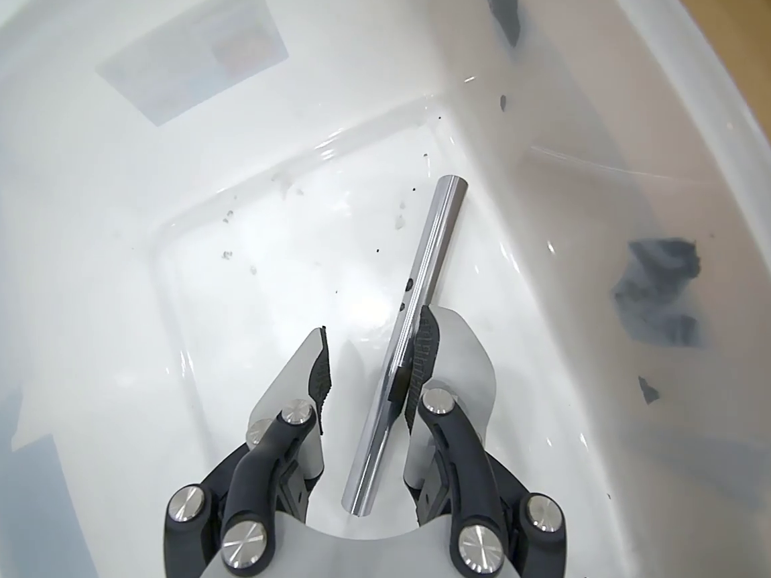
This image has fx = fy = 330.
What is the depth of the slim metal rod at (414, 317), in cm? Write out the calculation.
True size ≈ 15.8 cm
Edges: (355, 515), (457, 176)
Size in pixels = √((457 - 355)² + (515 - 176)²) = 354 px
Depth = focal length · true size / size in pixels = 330 · 15.8 / 354 = 14.7 cm
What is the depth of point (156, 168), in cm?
15.0
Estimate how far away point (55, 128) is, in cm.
11.5
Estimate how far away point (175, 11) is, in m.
0.097
